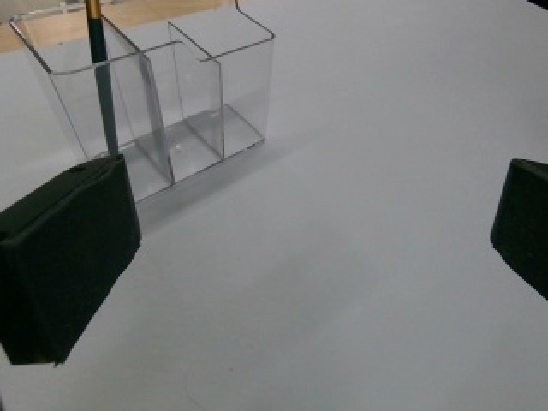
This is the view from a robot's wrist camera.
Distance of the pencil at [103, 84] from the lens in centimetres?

17.8 centimeters

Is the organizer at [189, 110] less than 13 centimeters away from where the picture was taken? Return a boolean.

false

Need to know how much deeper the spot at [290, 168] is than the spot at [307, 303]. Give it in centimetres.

6.8 centimeters

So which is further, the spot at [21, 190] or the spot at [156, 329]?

the spot at [21, 190]

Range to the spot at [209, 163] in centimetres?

26.8 centimeters

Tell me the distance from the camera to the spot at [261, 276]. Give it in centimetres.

22.2 centimeters

